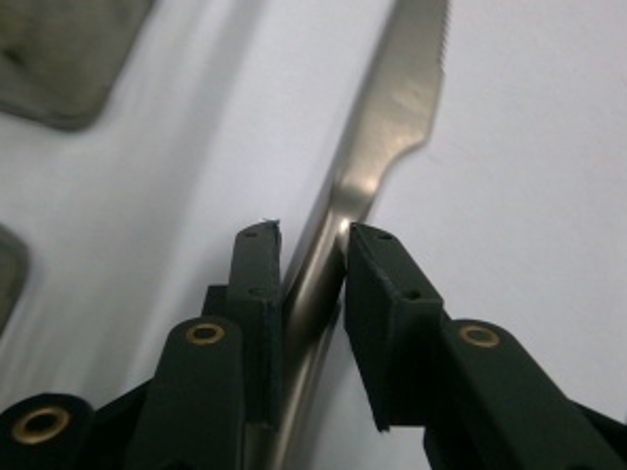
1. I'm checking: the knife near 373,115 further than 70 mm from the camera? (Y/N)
Y
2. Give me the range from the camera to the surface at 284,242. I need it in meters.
0.113 m
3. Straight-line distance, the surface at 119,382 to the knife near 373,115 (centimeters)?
9.7 cm
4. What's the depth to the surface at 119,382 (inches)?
4.0 in
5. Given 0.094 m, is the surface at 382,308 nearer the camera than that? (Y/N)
Y
